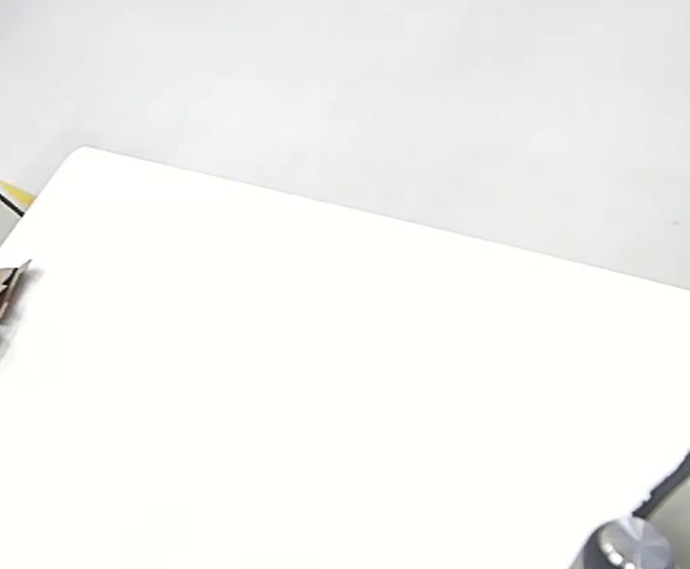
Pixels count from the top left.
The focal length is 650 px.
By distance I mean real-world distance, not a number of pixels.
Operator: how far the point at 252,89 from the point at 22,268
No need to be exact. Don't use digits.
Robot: Five feet
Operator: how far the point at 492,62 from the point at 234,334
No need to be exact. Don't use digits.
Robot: Five feet
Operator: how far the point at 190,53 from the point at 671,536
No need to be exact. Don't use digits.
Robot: Nine feet
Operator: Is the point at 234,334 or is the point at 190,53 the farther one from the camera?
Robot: The point at 190,53
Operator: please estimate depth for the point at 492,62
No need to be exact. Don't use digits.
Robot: Six feet
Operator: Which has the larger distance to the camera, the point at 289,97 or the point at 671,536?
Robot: The point at 289,97
